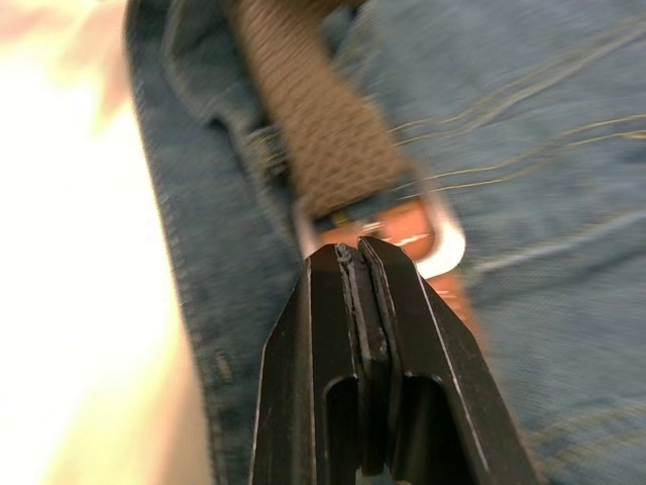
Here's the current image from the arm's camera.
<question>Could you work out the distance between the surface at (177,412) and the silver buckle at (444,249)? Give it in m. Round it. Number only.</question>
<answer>0.09</answer>
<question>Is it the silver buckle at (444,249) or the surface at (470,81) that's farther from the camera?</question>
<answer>surface at (470,81)</answer>
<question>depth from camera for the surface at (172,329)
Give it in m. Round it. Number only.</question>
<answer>0.12</answer>
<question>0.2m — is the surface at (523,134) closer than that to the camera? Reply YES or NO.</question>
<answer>YES.</answer>
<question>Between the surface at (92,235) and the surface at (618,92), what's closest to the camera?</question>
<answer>surface at (92,235)</answer>
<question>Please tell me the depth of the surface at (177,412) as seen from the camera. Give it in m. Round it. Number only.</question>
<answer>0.11</answer>
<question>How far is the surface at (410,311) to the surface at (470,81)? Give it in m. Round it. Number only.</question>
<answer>0.15</answer>
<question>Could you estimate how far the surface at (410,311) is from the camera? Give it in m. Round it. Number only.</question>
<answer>0.06</answer>
